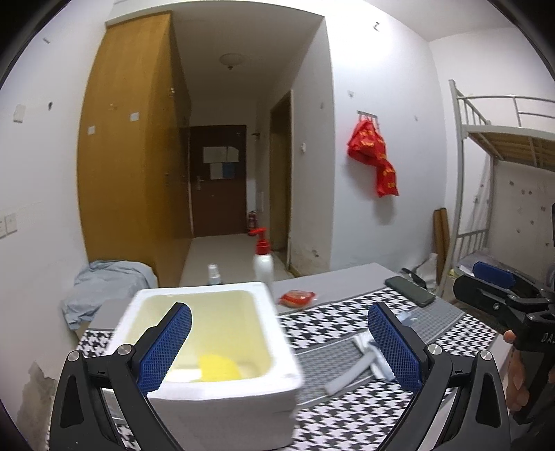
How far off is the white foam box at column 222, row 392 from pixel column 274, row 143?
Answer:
2.95 m
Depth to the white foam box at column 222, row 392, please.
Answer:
0.12 m
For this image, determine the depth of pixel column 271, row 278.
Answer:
0.43 m
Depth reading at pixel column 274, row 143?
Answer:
2.70 m
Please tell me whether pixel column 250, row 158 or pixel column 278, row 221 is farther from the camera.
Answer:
pixel column 250, row 158
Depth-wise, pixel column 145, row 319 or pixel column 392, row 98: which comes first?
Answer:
pixel column 145, row 319
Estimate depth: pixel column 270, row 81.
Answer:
2.51 m
